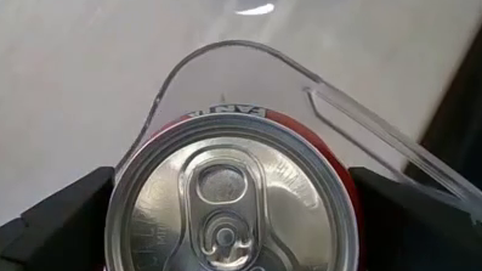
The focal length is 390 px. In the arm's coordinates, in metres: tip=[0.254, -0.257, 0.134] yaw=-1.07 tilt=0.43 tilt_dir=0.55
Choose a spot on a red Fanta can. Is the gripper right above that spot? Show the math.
Red Fanta can: at (230, 225)
Spot straight below the gripper: (238, 187)
Offset right in the image ≈ -0.003 m
Offset up in the image ≈ -0.006 m
Image right, in the arm's axes = (cos(yaw), sin(yaw)) = (cos(-1.07), sin(-1.07)) = (0.480, -0.877)
Image up, in the arm's axes = (-sin(yaw), cos(yaw)) = (0.877, 0.480)
Move = offset right * image right + offset up * image up = -0.003 * (0.480, -0.877) + (-0.006) * (0.877, 0.480) = (-0.007, 0.000) m
Target = tip + move = (0.254, -0.257) + (-0.007, 0.000) = (0.247, -0.257) m
Distance to move = sqrt((-0.007)^2 + 0.000^2) = 0.007 m
Lined up (within 0.02 m)? 0.007 < 0.02, so yes
